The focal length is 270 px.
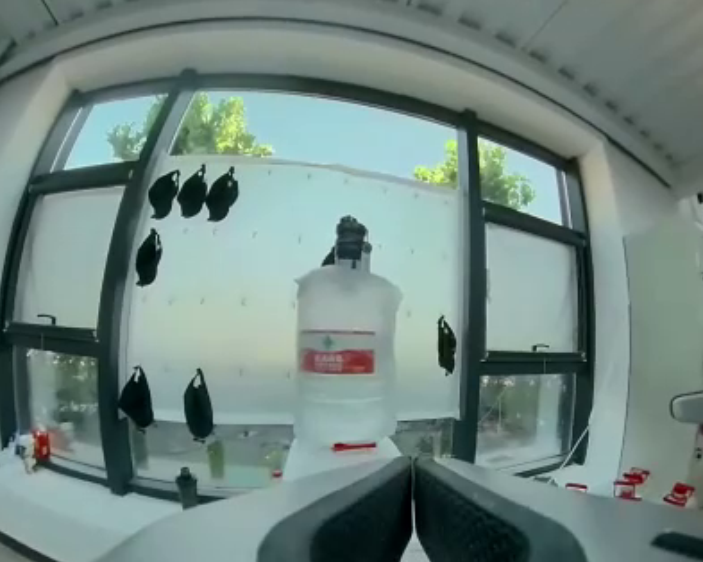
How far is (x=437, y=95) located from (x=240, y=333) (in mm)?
1674

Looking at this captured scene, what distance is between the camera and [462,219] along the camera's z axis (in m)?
1.369

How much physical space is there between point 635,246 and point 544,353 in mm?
856

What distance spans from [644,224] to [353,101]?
208.5 centimetres

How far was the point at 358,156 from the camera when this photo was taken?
1425 mm

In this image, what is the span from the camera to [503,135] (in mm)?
1552

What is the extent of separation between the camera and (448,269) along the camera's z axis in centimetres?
132.4

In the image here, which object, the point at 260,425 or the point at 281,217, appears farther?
the point at 281,217

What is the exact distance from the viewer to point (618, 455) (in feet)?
2.742

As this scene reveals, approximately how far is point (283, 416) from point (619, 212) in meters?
2.217

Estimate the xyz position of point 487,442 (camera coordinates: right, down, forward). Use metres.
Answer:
(0.708, 0.862, 1.150)

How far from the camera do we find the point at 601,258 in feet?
4.154

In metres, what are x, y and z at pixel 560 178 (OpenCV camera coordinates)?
(1.499, -0.843, 1.621)

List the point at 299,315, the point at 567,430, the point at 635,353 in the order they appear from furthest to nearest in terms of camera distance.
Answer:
the point at 567,430, the point at 635,353, the point at 299,315

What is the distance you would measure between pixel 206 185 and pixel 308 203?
19.94 inches

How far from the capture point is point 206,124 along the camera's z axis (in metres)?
1.388

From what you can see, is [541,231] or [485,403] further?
[541,231]

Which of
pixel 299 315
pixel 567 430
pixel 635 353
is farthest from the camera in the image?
pixel 567 430

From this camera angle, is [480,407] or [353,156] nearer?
[480,407]

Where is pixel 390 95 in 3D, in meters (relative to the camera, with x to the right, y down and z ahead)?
(0.192, -1.127, 1.511)

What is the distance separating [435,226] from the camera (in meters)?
1.370

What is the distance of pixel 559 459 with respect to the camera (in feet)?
3.657

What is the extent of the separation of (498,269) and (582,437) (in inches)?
48.68
